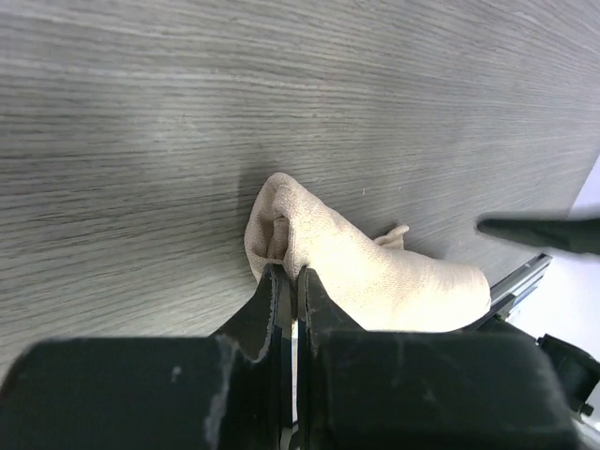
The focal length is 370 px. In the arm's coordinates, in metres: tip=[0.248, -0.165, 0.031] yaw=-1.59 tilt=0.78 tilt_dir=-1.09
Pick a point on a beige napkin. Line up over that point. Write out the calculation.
Beige napkin: at (390, 288)
Where the gripper would land: (260, 249)
Offset right in the image: about 0.061 m
Offset up in the image: about -0.036 m
Image right, in the arm's axes = (cos(yaw), sin(yaw)) = (cos(-1.59), sin(-1.59)) = (-0.019, -1.000)
Image up, in the arm's axes = (-sin(yaw), cos(yaw)) = (1.000, -0.019)
Move = offset right * image right + offset up * image up = 0.061 * (-0.019, -1.000) + (-0.036) * (1.000, -0.019) = (-0.037, -0.060) m
Goal = tip + move = (0.248, -0.165) + (-0.037, -0.060) = (0.211, -0.225) m
Distance to move = sqrt((-0.037)^2 + (-0.060)^2) = 0.070 m
Lined up to begin with (within 0.02 m)? 0.070 >= 0.02, so no
